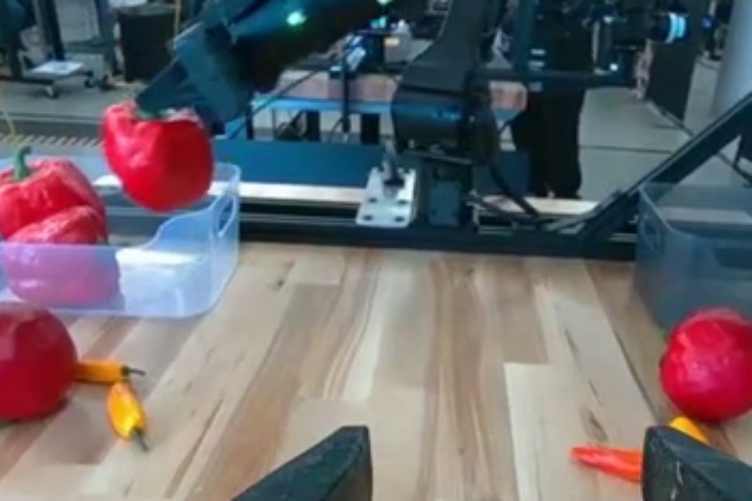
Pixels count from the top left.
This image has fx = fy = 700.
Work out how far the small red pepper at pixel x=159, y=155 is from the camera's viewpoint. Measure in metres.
0.476 metres
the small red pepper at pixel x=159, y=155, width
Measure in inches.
2.8 inches
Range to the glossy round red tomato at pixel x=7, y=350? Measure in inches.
14.6 inches
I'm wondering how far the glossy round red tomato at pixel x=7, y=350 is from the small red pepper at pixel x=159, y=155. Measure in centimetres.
17.4 centimetres
